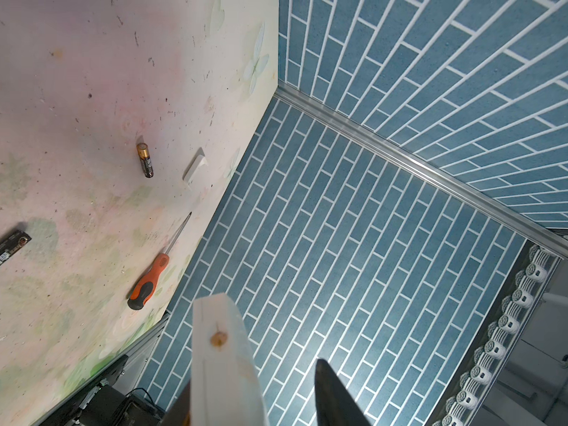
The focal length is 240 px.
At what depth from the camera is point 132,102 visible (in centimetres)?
22.1

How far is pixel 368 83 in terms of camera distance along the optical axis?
0.563m

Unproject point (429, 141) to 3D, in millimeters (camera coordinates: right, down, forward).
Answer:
(349, -159, 634)

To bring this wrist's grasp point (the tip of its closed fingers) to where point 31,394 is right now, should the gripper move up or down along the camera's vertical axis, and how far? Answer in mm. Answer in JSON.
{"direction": "down", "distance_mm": 150}

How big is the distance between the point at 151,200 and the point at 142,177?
0.048 metres

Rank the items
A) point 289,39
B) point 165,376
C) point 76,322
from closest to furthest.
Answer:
point 76,322, point 289,39, point 165,376

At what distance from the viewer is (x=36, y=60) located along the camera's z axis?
0.453ft

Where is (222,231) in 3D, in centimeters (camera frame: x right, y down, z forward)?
(-19.5, 5.7, 72.5)

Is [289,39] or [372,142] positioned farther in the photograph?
[372,142]

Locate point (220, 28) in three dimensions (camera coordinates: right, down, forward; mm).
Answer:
(-82, -214, 310)

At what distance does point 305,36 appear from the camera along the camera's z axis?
53.1cm

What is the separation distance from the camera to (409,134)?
651 millimetres

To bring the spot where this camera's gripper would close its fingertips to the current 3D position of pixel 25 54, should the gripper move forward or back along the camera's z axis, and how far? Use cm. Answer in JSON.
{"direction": "forward", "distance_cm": 4.2}

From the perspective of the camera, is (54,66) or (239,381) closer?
(239,381)

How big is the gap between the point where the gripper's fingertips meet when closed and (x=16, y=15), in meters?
0.209

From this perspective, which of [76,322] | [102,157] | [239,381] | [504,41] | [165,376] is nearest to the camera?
[239,381]

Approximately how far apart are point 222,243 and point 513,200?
2.595 feet

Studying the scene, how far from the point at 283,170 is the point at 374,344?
22.03 inches

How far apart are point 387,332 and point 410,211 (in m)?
0.341

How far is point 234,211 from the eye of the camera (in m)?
0.731

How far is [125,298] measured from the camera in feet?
1.253

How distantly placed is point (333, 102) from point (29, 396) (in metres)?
0.793

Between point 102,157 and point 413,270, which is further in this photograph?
point 413,270

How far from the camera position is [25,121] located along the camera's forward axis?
143 millimetres

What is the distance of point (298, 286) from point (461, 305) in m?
0.476

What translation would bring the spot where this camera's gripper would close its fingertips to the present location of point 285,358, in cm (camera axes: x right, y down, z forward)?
(1.1, 36.2, 61.7)

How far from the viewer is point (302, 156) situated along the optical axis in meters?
0.748
